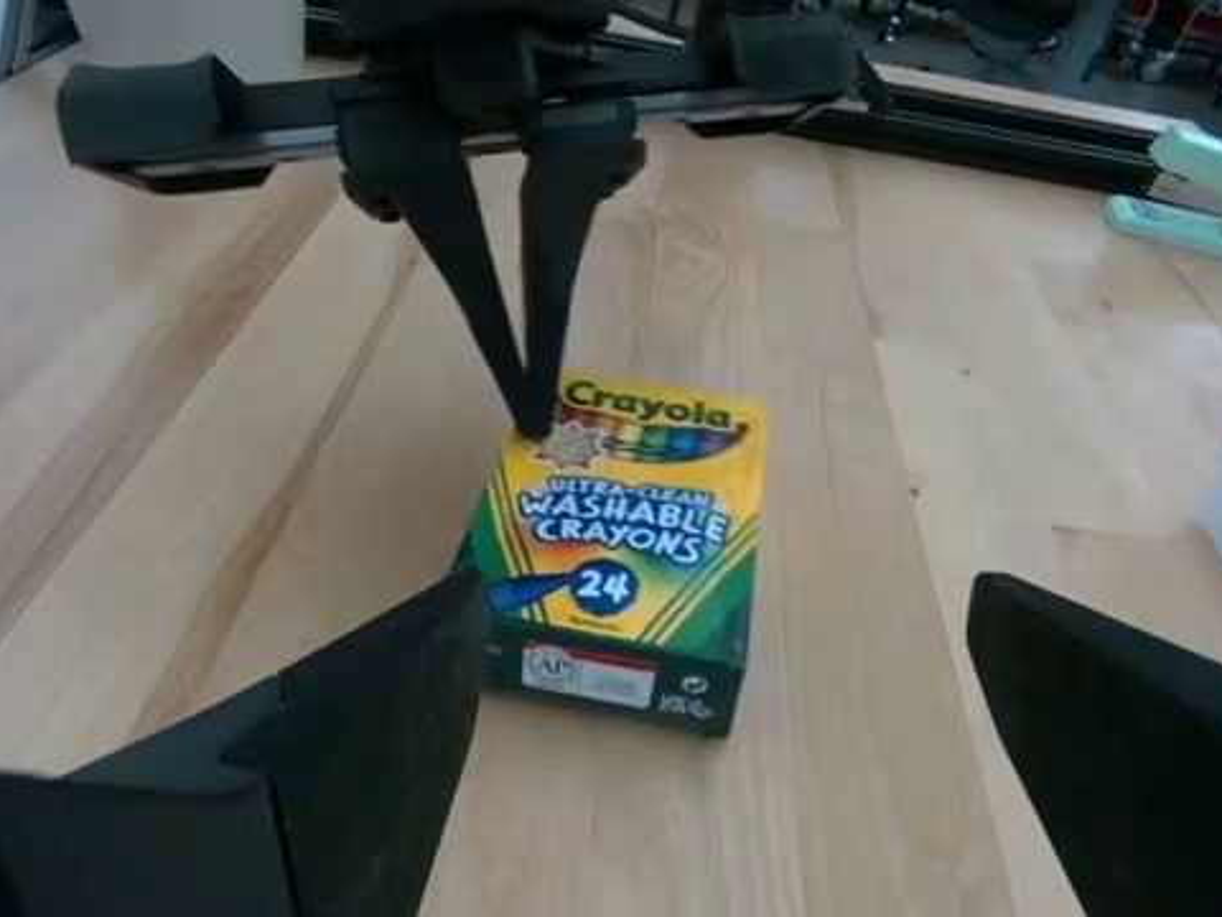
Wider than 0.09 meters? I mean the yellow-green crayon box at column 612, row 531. no
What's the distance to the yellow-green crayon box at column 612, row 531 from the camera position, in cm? ~20 centimeters
